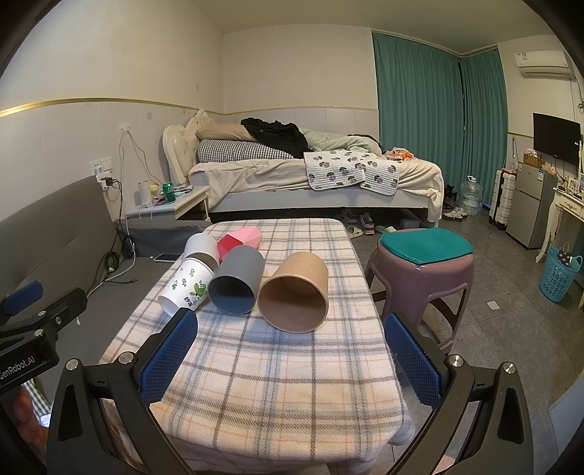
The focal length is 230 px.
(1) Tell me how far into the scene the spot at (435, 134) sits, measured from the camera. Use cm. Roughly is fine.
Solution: 251cm
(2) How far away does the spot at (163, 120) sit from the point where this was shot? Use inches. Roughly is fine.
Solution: 52in
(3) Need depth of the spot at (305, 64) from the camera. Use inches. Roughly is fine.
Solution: 89in
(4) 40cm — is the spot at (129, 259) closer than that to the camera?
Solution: nope
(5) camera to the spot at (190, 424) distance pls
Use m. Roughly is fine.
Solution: 0.16m
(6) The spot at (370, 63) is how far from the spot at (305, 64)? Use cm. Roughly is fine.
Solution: 89cm
